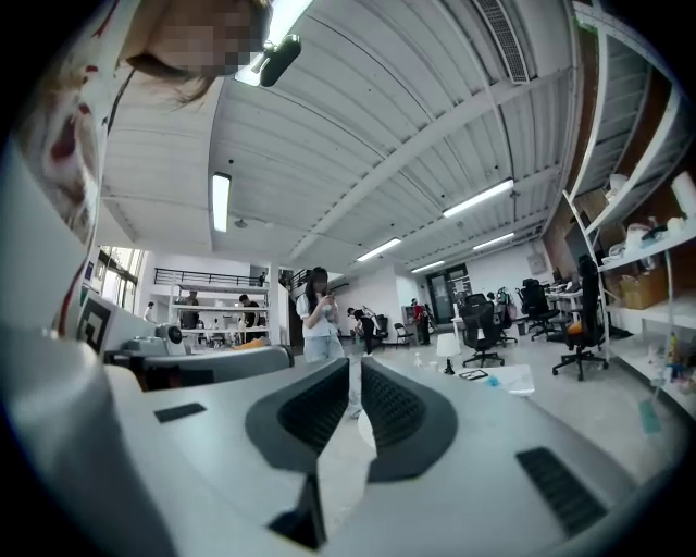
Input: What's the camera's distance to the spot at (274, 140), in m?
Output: 1.421 meters
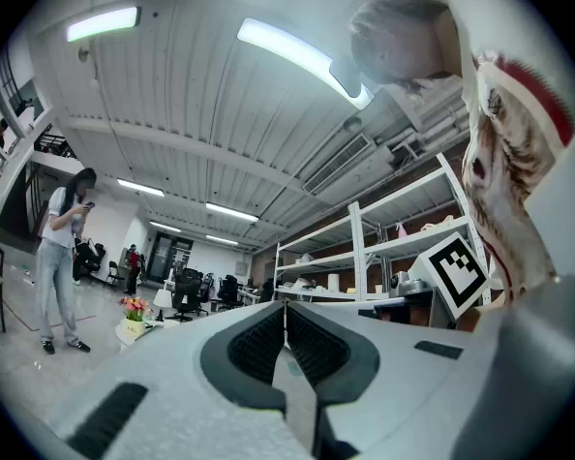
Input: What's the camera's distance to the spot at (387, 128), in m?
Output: 1.515 meters
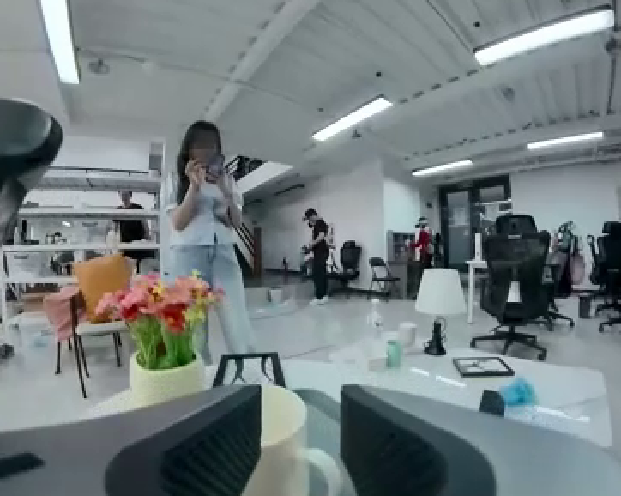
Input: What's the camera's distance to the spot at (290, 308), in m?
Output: 4.304 meters
